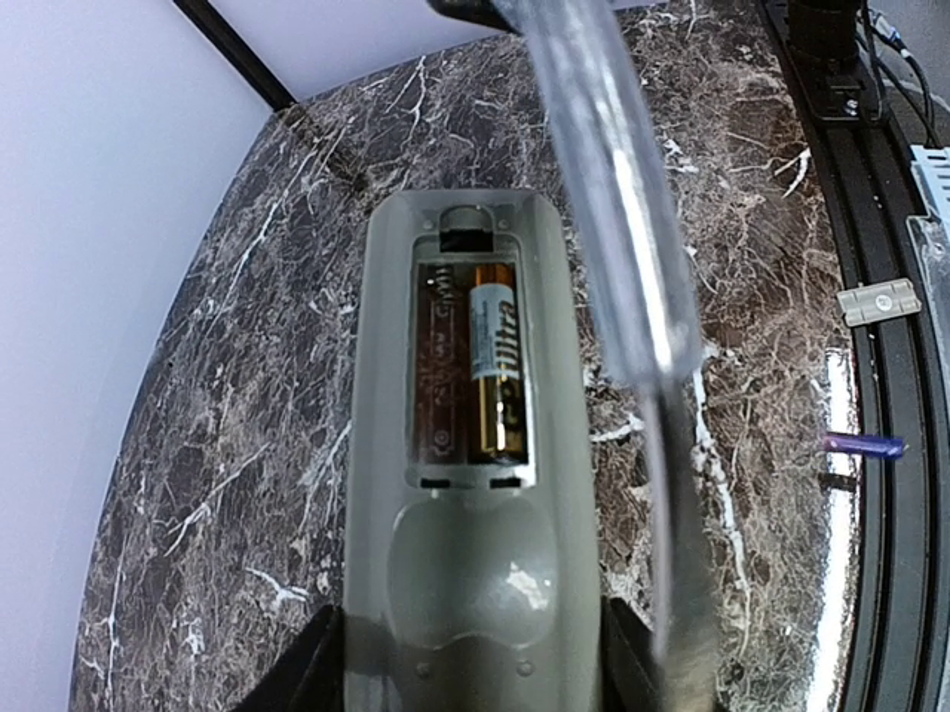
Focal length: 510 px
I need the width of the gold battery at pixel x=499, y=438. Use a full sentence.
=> The gold battery at pixel x=499, y=438 is roughly 0.010 meters across.
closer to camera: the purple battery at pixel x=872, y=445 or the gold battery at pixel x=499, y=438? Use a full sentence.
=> Depth-wise, of the purple battery at pixel x=872, y=445 and the gold battery at pixel x=499, y=438, the nearer is the gold battery.
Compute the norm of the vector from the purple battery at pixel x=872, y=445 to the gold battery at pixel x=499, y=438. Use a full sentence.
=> The vector from the purple battery at pixel x=872, y=445 to the gold battery at pixel x=499, y=438 has a length of 0.234 meters.
